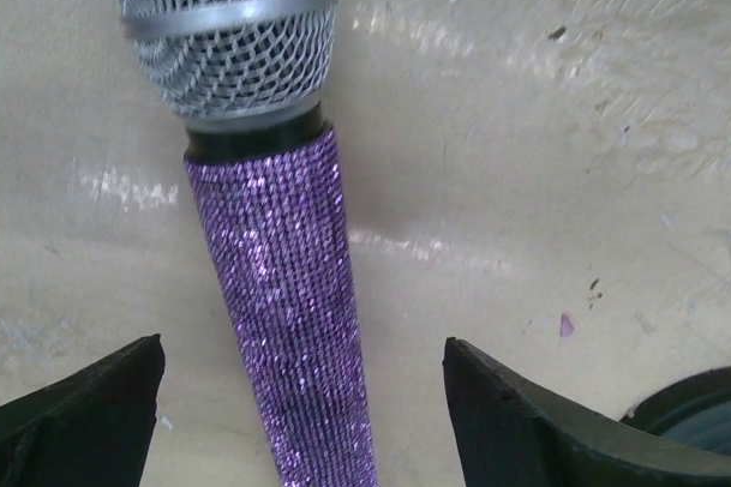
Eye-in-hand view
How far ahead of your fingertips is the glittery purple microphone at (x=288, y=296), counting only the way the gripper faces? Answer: approx. 7 millimeters
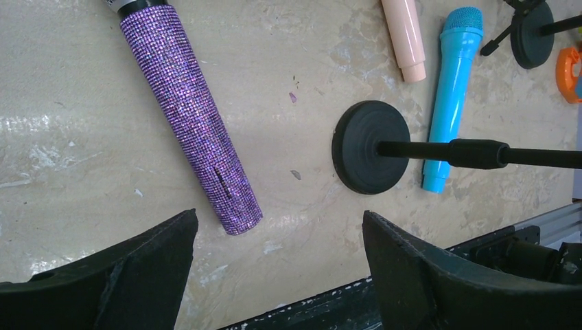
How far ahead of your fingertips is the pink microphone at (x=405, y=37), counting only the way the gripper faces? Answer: approx. 251 millimeters
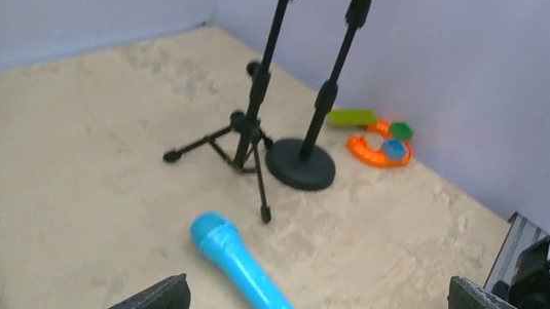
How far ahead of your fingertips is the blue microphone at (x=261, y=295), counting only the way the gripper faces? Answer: approx. 165 millimeters
